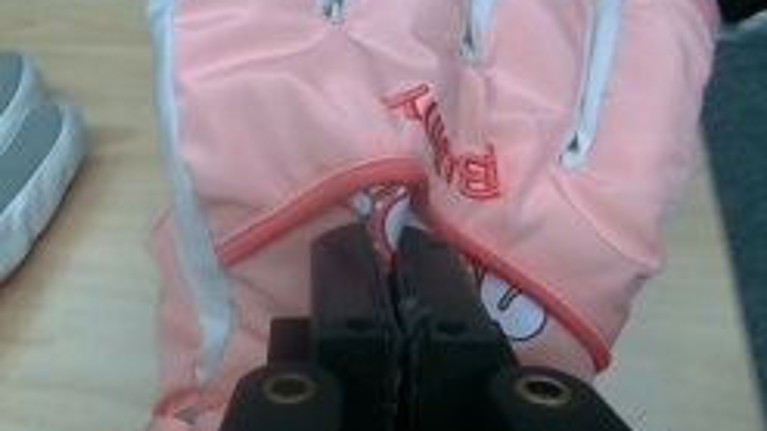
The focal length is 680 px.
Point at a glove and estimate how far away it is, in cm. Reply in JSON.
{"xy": [358, 85], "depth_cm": 11.7}
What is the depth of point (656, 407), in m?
0.206
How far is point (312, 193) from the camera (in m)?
0.113
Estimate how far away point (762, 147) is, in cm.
103.2
